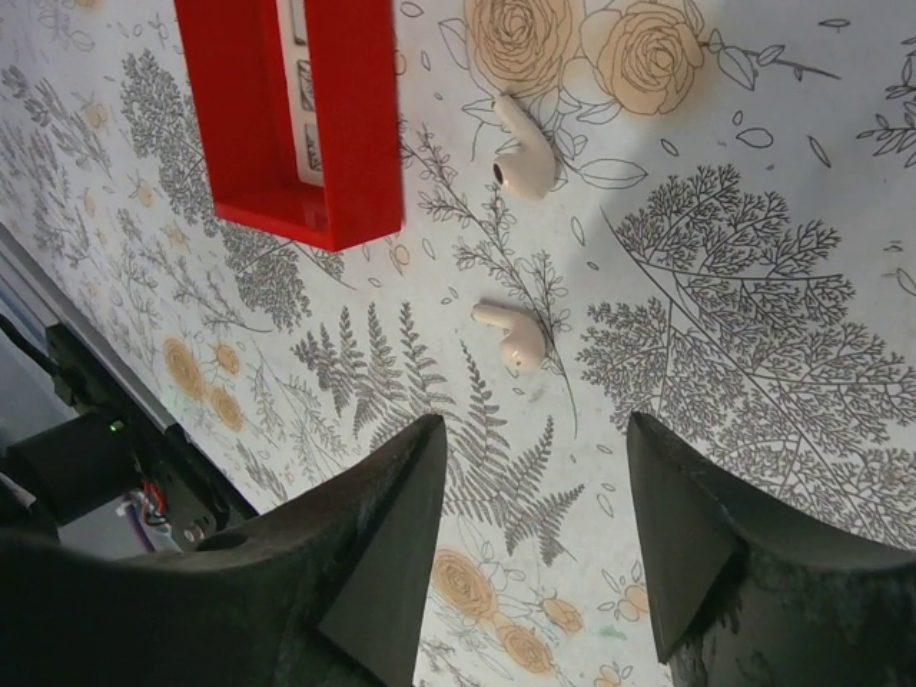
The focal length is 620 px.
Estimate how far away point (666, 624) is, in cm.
10.4
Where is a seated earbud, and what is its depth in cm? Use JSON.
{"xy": [523, 168], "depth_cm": 17.3}
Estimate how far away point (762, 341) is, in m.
0.17
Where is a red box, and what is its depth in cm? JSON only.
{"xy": [338, 215], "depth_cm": 19.5}
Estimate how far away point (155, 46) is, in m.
0.27
